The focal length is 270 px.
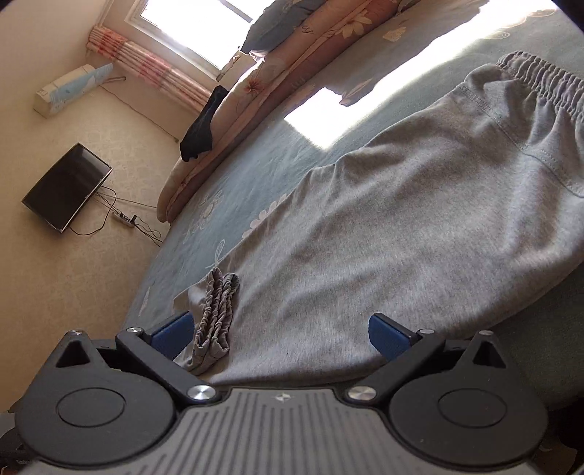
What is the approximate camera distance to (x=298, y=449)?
0.133ft

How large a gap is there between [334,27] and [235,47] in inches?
80.19

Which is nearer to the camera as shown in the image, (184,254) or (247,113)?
(184,254)

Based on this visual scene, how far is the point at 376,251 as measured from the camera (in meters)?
0.21

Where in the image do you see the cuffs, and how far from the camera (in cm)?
[215, 318], 33.9 cm

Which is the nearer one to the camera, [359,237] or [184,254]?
[359,237]

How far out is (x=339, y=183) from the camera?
0.30 metres

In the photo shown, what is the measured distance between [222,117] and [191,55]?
79.25 inches

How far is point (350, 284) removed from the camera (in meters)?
0.21

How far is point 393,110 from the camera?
0.32 m

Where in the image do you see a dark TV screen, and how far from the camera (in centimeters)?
(68, 186), 154.6 centimeters

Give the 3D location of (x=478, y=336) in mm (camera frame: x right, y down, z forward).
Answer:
(68, 30, 73)

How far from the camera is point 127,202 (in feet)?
6.60

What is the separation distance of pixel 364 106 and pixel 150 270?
4.084ft

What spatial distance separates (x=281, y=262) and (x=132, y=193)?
2.26 metres

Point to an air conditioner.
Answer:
(73,86)

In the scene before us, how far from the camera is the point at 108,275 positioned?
5.540 ft

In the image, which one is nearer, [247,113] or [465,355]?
[465,355]

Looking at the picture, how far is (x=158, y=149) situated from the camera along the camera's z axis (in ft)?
8.06

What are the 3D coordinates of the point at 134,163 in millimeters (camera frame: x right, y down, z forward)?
(-1402, -821, 2187)
